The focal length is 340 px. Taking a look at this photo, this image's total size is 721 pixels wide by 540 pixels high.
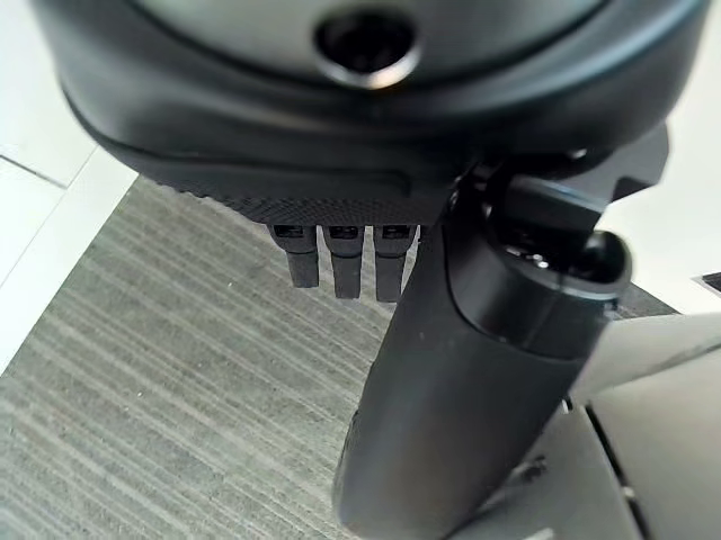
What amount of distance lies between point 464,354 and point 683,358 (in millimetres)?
73

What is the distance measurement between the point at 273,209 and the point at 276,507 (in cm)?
54.5

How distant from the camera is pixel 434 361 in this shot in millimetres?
65

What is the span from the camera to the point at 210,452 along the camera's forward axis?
49.1 centimetres

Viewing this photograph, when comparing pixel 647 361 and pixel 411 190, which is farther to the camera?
pixel 647 361

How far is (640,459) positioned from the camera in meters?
0.075

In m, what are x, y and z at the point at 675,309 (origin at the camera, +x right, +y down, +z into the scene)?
(0.502, 0.046, 0.571)

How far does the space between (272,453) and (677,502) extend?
0.519 m

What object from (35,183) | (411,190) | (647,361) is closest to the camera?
(411,190)

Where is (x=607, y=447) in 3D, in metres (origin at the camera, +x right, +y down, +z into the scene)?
(0.056, 0.040, 0.082)

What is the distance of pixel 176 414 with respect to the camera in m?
0.491

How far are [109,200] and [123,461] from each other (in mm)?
419

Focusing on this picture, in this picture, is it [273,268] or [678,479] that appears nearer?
[678,479]

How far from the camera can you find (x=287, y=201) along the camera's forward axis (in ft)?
0.255

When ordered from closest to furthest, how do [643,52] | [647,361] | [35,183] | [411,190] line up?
1. [643,52]
2. [411,190]
3. [647,361]
4. [35,183]

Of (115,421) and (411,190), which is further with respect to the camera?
(115,421)

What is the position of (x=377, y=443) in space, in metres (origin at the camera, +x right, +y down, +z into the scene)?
(0.000, 0.038, 0.080)

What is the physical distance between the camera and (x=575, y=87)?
0.047 meters

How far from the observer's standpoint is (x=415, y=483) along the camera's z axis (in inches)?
3.27

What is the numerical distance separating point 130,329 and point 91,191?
9.50 inches

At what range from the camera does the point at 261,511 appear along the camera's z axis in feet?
1.607

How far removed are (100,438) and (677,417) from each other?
0.646m

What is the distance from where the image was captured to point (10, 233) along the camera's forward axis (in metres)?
0.475
